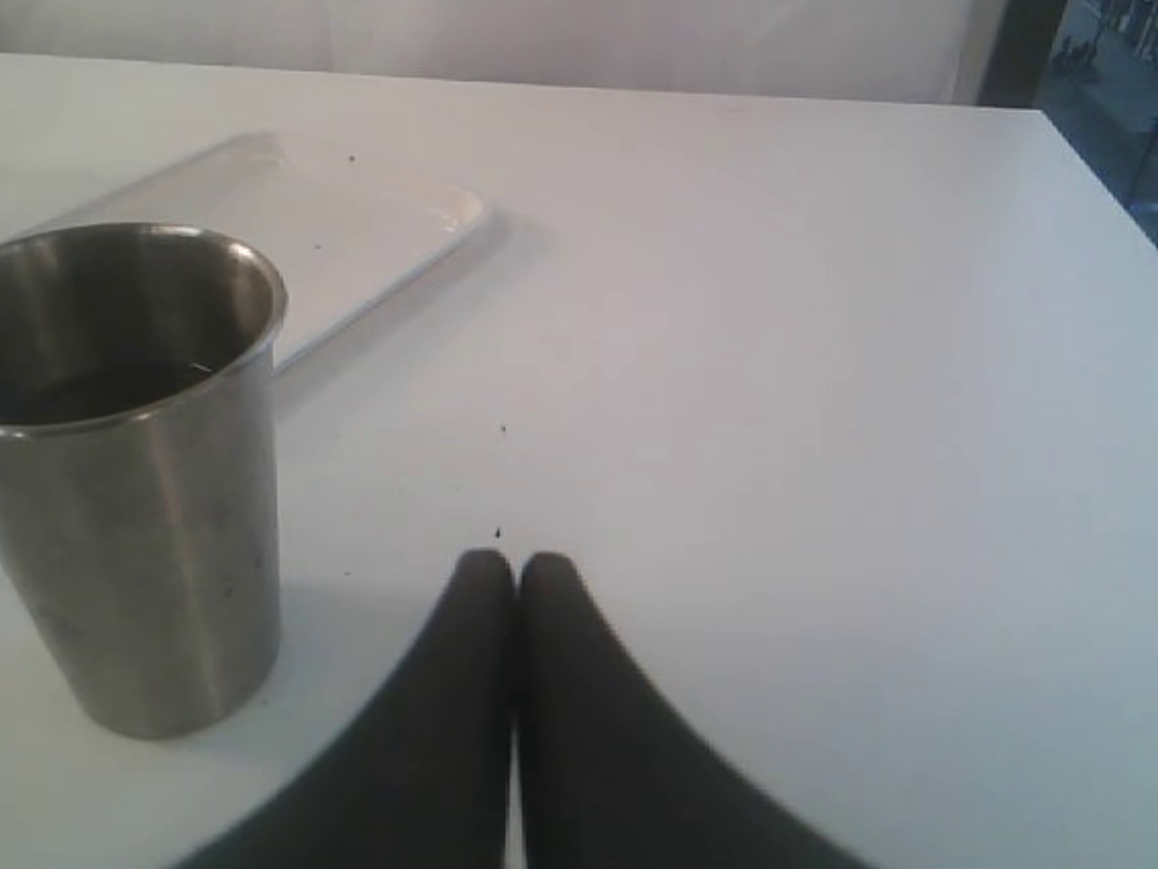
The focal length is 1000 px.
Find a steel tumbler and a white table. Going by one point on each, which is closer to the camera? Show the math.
Steel tumbler: at (98, 490), depth ≈ 22.0 cm
White table: at (832, 347), depth ≈ 45.5 cm
Compare the depths: 22.0 < 45.5
Closer: steel tumbler
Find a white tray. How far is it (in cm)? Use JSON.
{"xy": [292, 245], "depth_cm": 53.3}
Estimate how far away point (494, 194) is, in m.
0.588
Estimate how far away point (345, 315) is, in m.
0.464
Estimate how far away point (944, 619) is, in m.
0.326
